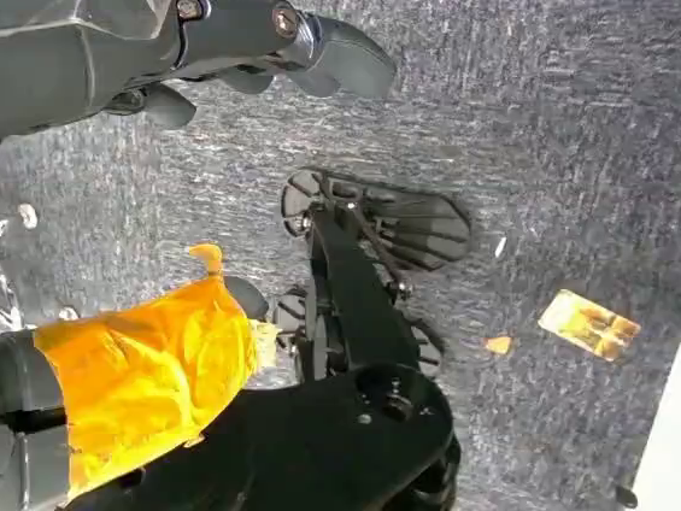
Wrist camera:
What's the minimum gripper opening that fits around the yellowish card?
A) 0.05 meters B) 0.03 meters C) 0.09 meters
A
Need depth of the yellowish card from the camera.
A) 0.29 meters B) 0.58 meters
B
